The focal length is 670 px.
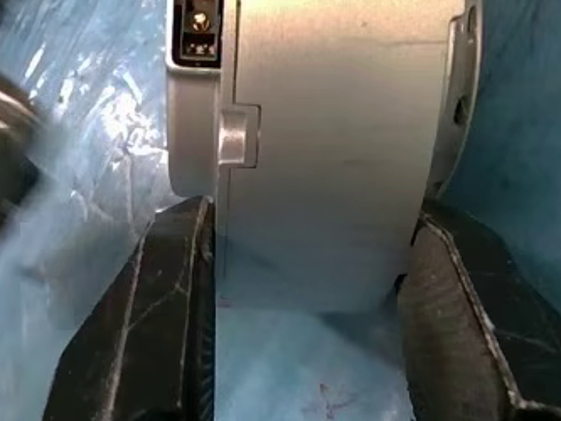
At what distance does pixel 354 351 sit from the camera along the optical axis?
0.130 metres

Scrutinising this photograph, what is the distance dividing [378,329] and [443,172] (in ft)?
0.137

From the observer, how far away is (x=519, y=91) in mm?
119

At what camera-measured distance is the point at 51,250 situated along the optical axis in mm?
290

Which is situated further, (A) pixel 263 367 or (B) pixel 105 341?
(A) pixel 263 367

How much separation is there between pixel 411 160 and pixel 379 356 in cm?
5.2

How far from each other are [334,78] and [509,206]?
0.048 metres

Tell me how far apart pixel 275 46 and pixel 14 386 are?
0.236 metres

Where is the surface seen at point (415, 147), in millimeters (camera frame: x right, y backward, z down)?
(16, -83, -8)

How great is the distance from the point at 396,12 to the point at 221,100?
2.4 centimetres

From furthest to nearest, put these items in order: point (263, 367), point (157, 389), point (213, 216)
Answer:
point (263, 367) > point (213, 216) > point (157, 389)

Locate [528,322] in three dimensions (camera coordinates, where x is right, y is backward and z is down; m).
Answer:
(0.025, -0.071, 0.011)

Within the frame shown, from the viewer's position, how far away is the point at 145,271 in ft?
0.249

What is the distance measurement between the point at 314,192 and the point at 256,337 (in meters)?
0.076

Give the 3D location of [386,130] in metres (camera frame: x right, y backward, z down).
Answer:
(0.013, -0.082, -0.010)

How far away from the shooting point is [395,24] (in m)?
0.080

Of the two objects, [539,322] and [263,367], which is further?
[263,367]

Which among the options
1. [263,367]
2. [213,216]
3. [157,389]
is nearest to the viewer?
[157,389]

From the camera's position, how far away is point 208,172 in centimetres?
9.5

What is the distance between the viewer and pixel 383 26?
80mm

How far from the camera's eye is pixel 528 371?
0.067 m

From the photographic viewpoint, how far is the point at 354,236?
0.294ft

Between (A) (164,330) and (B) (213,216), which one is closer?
(A) (164,330)
